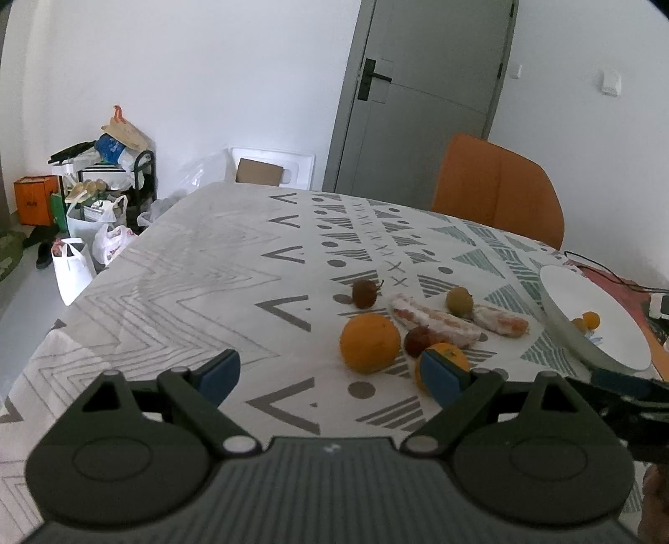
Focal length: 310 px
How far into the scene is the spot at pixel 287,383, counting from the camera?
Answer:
187 millimetres.
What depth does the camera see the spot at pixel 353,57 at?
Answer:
1265 millimetres.
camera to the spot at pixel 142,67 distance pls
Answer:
1154 millimetres.
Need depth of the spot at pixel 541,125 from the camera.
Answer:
1070 millimetres.
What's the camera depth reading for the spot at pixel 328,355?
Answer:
214 millimetres.
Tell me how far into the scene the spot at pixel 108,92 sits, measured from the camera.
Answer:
1185 millimetres.
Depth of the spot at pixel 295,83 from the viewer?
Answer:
1338 millimetres.
